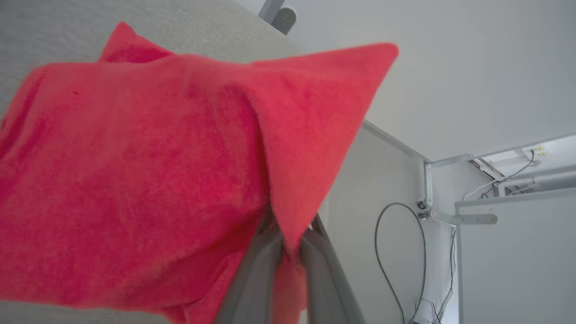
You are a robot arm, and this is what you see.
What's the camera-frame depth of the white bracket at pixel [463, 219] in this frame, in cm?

91.6 centimetres.

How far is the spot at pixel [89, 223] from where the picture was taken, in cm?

11.9 centimetres.

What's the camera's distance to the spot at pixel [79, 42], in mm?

170 millimetres.

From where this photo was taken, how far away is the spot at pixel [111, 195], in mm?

118 millimetres.

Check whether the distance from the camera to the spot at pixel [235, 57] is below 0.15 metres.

No.

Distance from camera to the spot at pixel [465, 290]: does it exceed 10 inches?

Yes.

